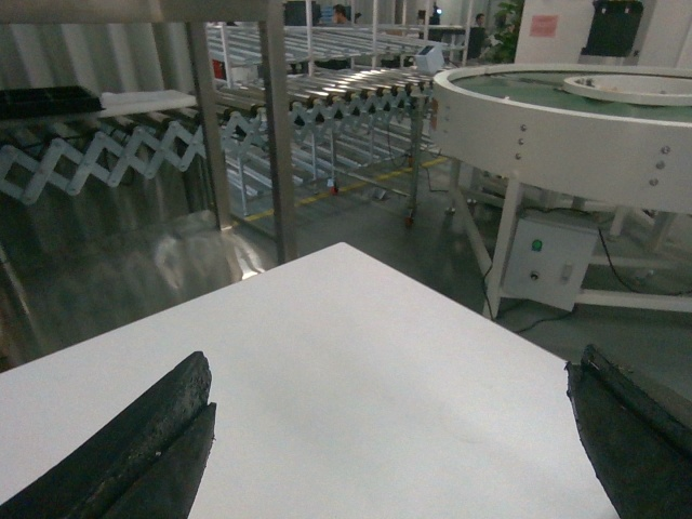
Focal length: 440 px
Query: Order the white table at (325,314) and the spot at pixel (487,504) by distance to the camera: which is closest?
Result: The spot at pixel (487,504)
